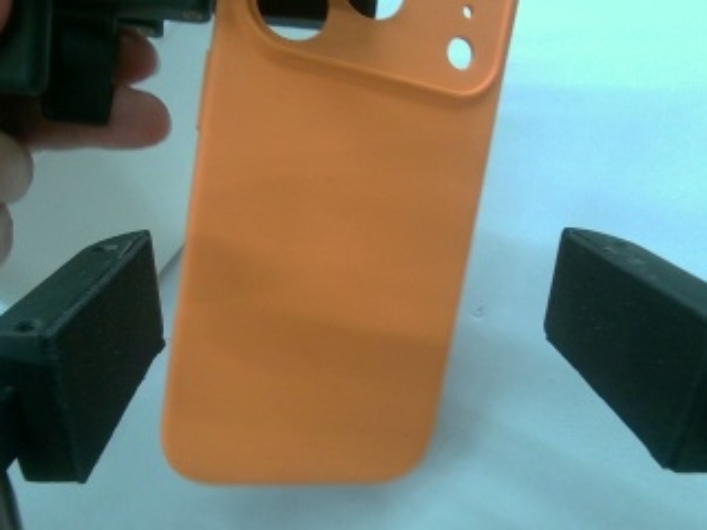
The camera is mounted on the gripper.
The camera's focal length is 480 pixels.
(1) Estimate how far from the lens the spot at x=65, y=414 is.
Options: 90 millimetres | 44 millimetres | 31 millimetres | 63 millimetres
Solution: 63 millimetres
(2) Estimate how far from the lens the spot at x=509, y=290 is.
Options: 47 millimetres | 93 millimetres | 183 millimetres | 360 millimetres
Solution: 183 millimetres
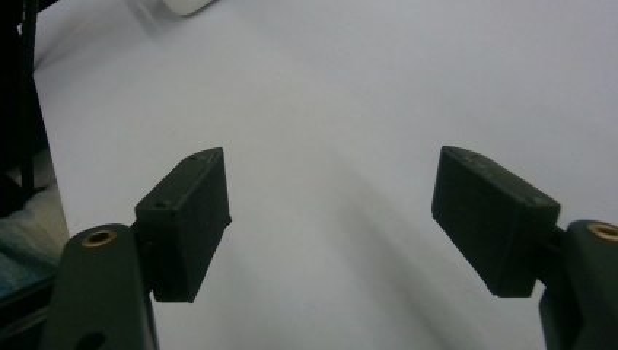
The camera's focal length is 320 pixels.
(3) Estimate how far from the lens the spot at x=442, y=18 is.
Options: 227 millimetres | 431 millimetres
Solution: 227 millimetres
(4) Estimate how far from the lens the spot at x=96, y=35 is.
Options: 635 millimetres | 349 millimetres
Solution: 349 millimetres
